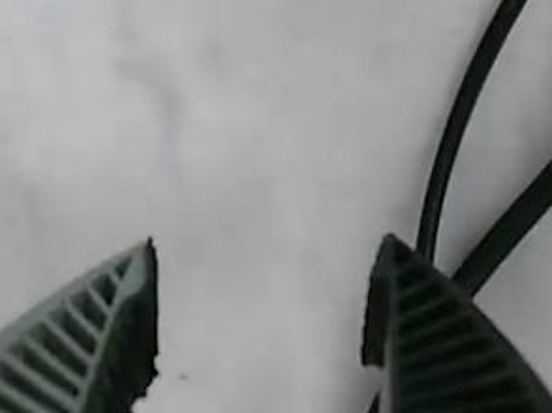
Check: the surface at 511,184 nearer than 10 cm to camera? No
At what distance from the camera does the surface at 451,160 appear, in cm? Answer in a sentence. Relative to the camera, the surface at 451,160 sits at a depth of 15.6 cm.
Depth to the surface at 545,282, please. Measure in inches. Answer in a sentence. The distance between the lens and the surface at 545,282 is 6.1 in.
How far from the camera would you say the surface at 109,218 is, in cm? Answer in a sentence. The camera sees the surface at 109,218 at a depth of 16.4 cm.
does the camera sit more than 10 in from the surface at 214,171 No
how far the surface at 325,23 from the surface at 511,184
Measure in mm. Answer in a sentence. As the crow flies, the surface at 325,23 to the surface at 511,184 is 45 mm.
